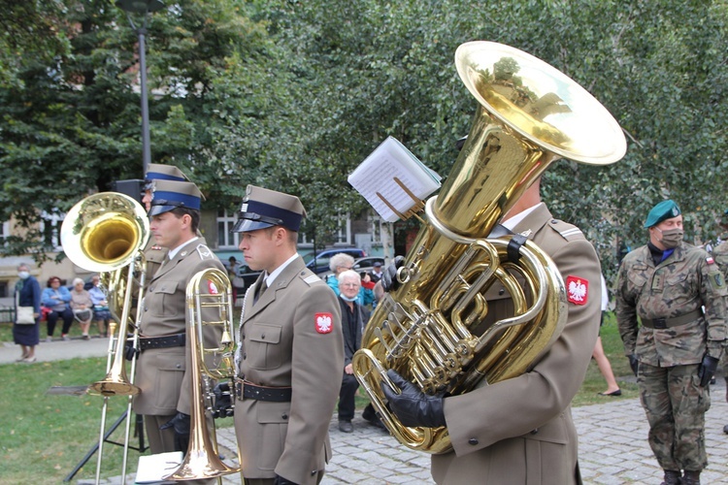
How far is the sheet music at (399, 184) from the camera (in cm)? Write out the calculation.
Edge pixels: (368, 156), (420, 209)
Actual span ≈ 25.7 cm
Apparent span = √((420 − 368)² + (209 − 156)²) = 74 px
Focal length ≈ 680 px
Depth = focal length × actual span ÷ apparent span = 680 × 25.7 ÷ 74 = 236.2 cm
